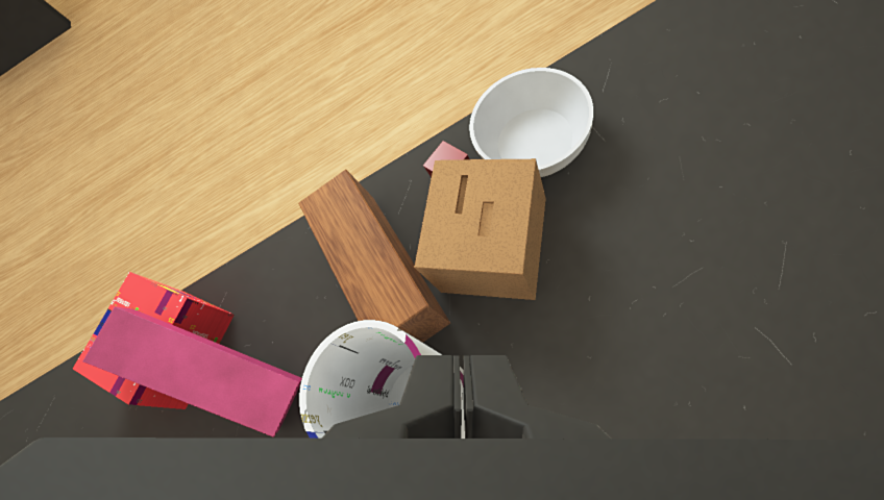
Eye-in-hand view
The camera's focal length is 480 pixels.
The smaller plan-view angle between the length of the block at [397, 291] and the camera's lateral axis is 59°.
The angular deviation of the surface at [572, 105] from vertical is 31°.
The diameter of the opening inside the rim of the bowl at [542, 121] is 113 millimetres.
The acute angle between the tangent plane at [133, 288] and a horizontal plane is 0°.
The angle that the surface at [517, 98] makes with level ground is 58°.
